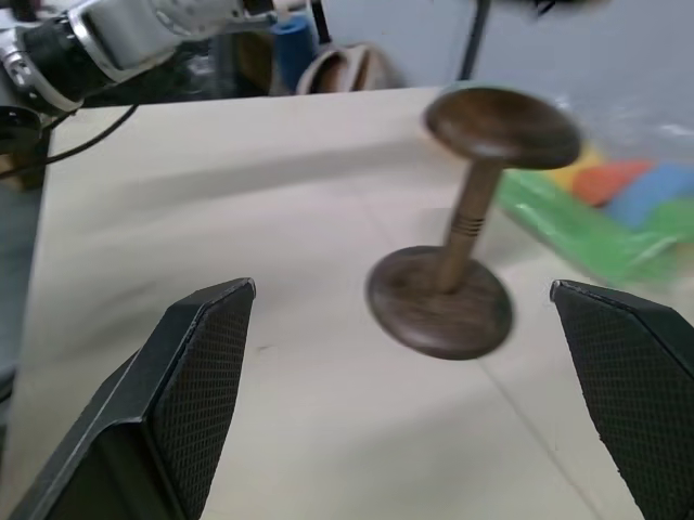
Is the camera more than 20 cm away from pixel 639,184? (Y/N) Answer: Y
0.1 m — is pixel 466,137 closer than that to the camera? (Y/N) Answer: N
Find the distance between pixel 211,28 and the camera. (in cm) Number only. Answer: 31.8
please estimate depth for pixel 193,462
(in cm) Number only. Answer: 6.7
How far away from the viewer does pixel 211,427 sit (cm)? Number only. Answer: 7.4
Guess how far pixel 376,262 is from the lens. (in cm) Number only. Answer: 44.8
